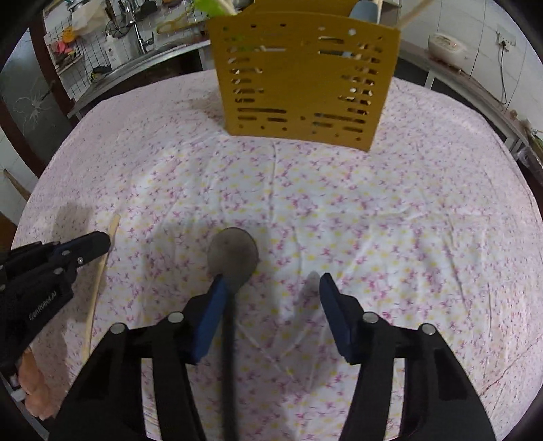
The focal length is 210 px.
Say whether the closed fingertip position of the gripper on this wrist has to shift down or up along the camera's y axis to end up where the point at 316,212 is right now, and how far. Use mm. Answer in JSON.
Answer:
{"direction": "up", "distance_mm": 44}

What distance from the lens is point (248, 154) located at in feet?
0.630

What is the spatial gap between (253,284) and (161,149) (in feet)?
0.600

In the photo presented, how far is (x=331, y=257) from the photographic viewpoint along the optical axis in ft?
0.460

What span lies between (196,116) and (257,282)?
0.717 feet

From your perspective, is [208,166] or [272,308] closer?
[272,308]

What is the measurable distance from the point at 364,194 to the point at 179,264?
159mm

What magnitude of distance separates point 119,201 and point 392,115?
1.161ft

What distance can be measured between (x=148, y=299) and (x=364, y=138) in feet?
0.784

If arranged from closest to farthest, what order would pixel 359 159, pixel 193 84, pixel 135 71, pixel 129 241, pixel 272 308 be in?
pixel 272 308 < pixel 129 241 < pixel 359 159 < pixel 193 84 < pixel 135 71

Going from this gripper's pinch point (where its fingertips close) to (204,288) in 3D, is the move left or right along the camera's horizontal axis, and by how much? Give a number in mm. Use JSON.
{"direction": "left", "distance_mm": 48}

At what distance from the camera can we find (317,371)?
103mm

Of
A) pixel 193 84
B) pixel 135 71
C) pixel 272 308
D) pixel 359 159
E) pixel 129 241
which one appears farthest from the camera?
pixel 135 71

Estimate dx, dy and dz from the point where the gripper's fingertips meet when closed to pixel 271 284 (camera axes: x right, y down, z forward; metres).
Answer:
(-0.001, 0.004, 0.004)

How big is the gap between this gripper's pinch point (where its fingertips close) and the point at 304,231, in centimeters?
4.3

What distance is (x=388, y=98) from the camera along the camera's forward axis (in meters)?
0.252

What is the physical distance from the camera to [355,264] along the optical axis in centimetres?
13.7

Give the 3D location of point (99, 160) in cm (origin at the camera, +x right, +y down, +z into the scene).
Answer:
(-24.6, -8.9, 21.2)

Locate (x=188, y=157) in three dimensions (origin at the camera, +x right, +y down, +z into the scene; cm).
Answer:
(-8.6, -6.7, 19.5)

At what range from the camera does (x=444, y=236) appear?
0.461ft

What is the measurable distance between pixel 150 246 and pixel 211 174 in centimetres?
8.3

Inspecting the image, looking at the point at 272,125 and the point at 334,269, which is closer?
the point at 334,269

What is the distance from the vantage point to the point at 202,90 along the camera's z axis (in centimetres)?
27.0

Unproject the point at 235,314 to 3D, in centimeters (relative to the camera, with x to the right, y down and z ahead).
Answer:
(-2.4, 5.9, 12.4)

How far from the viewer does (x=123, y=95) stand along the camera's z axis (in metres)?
0.337

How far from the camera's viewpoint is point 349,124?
173 mm
